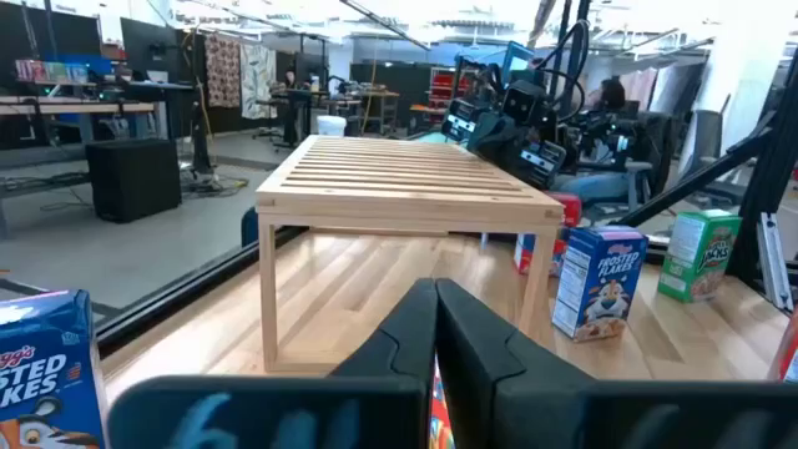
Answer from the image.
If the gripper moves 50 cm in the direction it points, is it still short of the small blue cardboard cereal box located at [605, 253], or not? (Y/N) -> N
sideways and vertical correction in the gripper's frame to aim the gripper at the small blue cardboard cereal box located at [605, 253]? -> right: 19.6 cm, then down: 10.9 cm
